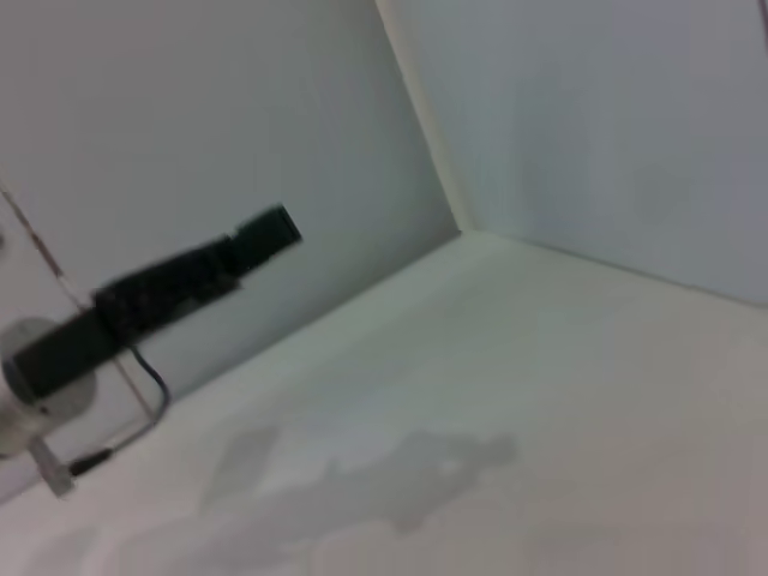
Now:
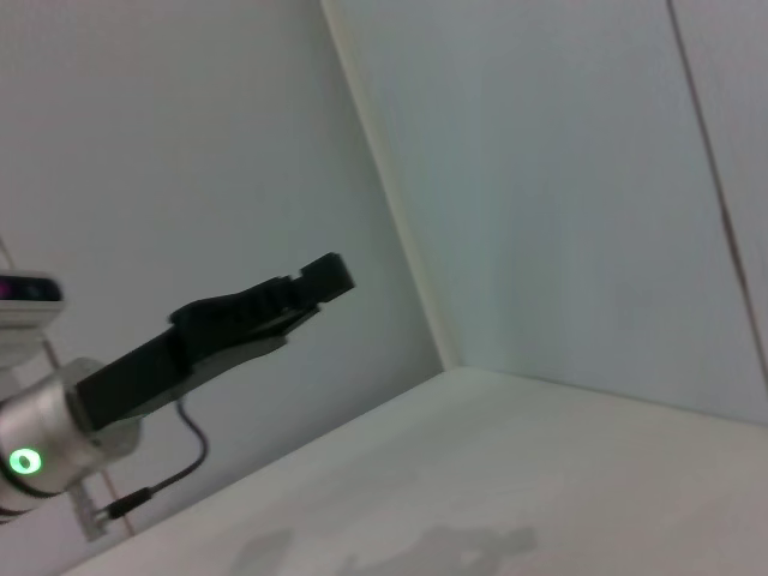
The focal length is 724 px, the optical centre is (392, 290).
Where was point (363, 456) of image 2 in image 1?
[375, 337]
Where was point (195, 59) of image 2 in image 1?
out of view
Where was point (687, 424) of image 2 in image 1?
[713, 313]
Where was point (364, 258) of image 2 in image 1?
[367, 121]
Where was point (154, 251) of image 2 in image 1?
[136, 132]
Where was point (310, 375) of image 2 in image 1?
[317, 250]
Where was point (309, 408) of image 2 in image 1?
[319, 283]
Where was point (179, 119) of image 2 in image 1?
out of view
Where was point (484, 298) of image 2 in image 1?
[499, 165]
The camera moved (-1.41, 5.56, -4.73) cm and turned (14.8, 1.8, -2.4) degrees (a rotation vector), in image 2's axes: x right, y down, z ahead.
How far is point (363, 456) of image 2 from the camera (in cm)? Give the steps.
In image 1: (375, 337)
Lens distortion: small
With the camera's turn undone = (375, 337) rotated by (-14.8, -1.8, 2.4) degrees = (344, 531)
Parallax in y = 531 - 456 = 75 px
Pixels from centre = 531 - 290 = 241 px
Depth = (focal length × move down - pixels from centre × move ahead) / parallax = (724 × 5.56 - 241 × (-4.73)) / 75 = (4025.44 - (-1139.93)) / 75 = 5165.37 / 75 = 68.9 cm
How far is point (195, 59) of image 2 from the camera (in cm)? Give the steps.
In image 1: out of view, so can't triangulate
Estimated depth ≈ 68.6 cm
